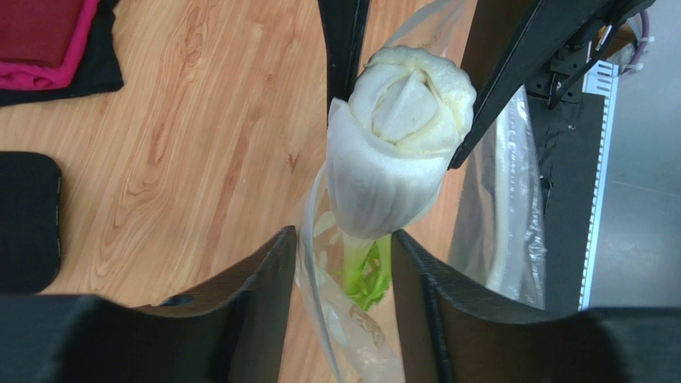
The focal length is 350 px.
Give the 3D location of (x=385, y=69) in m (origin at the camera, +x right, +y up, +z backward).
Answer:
(0.012, 0.038, -0.106)

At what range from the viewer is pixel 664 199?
16.39 inches

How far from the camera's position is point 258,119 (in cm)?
41.5

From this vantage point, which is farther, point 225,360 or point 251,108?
point 251,108

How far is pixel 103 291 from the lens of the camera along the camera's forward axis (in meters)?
0.375

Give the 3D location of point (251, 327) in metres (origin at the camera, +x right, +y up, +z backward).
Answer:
(-0.021, -0.031, -0.079)

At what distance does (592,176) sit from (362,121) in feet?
1.415

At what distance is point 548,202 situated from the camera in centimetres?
40.8

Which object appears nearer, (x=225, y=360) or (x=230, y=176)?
(x=225, y=360)

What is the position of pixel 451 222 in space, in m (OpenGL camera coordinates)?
(0.125, -0.033, -0.405)

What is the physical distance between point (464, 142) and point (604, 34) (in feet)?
1.470

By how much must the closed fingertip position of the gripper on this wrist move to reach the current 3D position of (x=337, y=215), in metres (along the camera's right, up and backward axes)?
(-0.002, 0.011, 0.025)

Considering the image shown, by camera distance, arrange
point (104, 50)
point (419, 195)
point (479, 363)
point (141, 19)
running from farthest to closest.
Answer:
1. point (141, 19)
2. point (104, 50)
3. point (419, 195)
4. point (479, 363)

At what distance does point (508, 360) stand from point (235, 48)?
0.461 meters

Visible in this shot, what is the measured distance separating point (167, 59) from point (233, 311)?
44.8 cm

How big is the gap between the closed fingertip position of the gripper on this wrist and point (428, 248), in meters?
0.271

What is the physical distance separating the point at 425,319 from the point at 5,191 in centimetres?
46.5

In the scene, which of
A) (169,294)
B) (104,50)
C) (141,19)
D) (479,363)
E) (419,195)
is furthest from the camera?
(141,19)

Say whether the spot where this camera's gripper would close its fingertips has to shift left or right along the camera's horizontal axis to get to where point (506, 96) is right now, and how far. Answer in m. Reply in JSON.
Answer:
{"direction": "right", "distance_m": 0.050}

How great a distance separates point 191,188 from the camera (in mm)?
398

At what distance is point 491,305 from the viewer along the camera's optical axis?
0.072 m

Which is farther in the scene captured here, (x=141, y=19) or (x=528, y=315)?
(x=141, y=19)

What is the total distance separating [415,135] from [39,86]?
0.450m

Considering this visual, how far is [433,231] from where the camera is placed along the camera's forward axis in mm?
401

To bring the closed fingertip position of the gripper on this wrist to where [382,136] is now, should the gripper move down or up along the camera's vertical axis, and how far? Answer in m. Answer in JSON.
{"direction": "up", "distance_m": 0.036}

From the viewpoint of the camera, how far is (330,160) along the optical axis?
10.8 cm

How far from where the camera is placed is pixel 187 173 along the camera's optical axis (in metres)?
0.400
